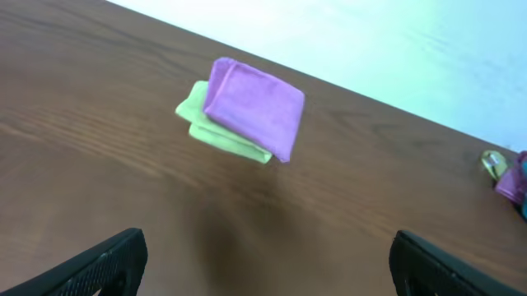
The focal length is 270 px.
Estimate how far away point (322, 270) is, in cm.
36.0
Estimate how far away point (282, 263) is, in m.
0.35
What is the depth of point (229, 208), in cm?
37.1
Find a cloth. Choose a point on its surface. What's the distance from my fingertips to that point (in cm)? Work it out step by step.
Where the fingertips would meet: at (262, 243), depth: about 9.5 cm
Cloth: at (253, 103), depth: about 40.1 cm
Forward = object depth - fingertip depth = 40.1 - 9.5 = 30.6 cm
Right of the fingertips: about -1.7 cm
Down from the fingertips: about -10.2 cm
Straight-line distance = sqrt(forward^2 + right^2 + down^2) = sqrt(30.6^2 + (-1.7)^2 + (-10.2)^2) = 32.3 cm
